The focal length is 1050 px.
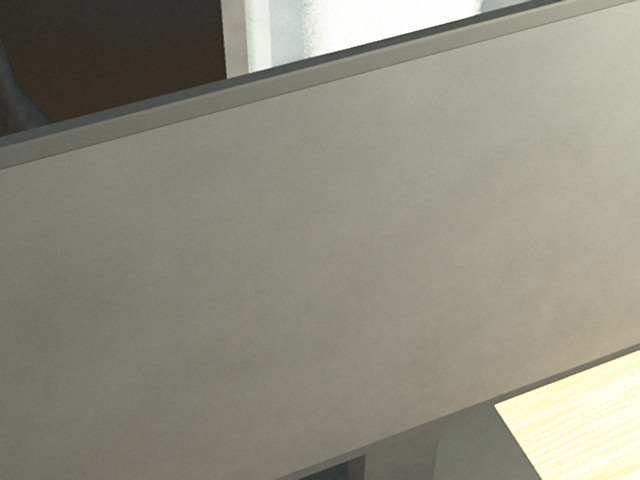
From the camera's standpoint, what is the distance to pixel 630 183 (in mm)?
569

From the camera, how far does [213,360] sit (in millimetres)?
527

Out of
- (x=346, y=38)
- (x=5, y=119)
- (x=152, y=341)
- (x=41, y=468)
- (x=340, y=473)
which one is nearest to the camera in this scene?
(x=152, y=341)

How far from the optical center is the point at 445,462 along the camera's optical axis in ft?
2.544

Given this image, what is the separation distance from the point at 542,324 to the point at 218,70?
590 millimetres

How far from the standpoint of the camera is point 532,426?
809mm

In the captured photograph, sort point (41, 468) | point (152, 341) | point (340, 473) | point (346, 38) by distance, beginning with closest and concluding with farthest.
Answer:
point (152, 341) → point (41, 468) → point (340, 473) → point (346, 38)

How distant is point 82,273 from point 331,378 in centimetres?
18.3

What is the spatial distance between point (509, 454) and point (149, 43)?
0.551 metres

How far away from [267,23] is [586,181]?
0.446 metres

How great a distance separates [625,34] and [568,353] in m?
0.254

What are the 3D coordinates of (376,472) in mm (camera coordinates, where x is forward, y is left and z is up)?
(700, -38, -156)

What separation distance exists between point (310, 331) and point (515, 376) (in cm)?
18.2

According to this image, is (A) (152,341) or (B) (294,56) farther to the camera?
(B) (294,56)

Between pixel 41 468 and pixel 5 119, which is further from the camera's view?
pixel 5 119

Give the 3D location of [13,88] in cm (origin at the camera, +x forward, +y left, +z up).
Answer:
(71.7, 21.0, 10.4)

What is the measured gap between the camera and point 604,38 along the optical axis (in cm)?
48.0

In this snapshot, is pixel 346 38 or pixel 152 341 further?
pixel 346 38

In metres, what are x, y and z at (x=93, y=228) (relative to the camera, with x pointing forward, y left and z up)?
(0.433, 0.094, 0.005)

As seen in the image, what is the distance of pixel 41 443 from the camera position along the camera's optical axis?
0.516 meters

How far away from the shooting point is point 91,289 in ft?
1.498

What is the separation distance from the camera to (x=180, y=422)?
0.552 metres

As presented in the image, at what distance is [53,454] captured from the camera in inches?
20.72
